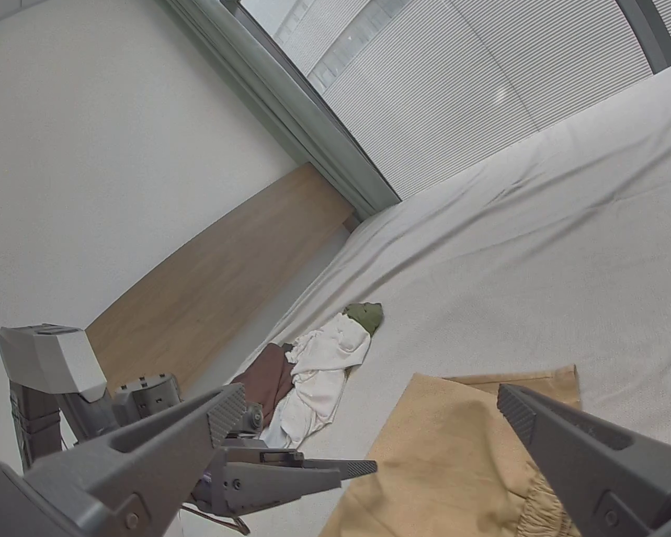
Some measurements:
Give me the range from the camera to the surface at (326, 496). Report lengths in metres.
0.30 metres

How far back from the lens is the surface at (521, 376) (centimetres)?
24 centimetres

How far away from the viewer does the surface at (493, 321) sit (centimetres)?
33 centimetres

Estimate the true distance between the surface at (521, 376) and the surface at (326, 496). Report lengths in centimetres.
29 centimetres

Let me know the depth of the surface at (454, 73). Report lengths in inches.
35 inches

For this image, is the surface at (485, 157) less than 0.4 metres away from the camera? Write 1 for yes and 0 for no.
0

